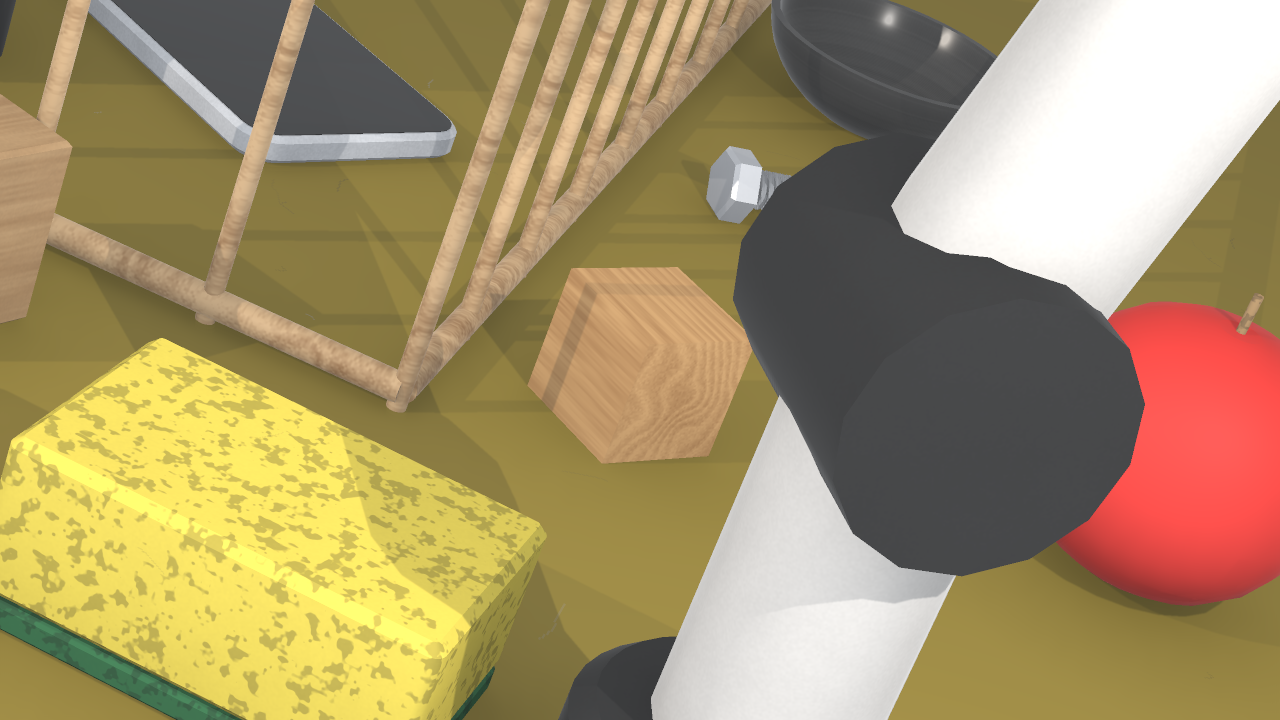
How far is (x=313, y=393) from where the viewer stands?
60.6 cm

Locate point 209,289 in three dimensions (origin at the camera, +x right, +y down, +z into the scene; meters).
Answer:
(-0.099, -0.016, 0.612)

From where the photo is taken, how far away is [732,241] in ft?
2.501

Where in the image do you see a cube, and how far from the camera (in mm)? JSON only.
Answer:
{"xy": [640, 363], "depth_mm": 611}

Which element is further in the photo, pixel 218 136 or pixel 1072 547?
pixel 218 136

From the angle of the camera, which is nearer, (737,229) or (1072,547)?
(1072,547)

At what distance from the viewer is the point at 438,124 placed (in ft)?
2.432

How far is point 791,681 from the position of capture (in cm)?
45.1

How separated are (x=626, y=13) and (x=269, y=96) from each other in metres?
0.323

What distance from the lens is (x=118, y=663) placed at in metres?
0.485

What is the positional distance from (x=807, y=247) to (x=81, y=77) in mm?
327

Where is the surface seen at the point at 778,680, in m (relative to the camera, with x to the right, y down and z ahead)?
(0.023, 0.054, 0.452)

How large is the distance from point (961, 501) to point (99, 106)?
344 millimetres

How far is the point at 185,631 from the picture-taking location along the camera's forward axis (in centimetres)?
47.7

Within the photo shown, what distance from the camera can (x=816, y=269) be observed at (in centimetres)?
43.3

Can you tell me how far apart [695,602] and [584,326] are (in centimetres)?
16.8

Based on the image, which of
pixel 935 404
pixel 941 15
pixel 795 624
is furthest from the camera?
pixel 941 15

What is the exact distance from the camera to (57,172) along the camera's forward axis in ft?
1.875
